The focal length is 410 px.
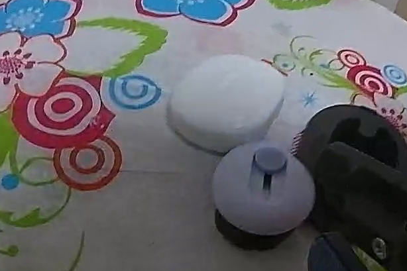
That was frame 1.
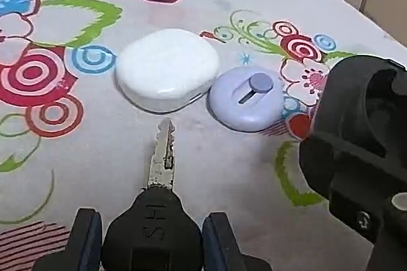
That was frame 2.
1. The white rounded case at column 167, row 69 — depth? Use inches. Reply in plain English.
8.1 in or so.
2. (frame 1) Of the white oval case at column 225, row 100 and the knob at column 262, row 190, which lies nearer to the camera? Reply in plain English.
The knob is closer to the camera.
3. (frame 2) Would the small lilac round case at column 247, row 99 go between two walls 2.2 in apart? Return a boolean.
true
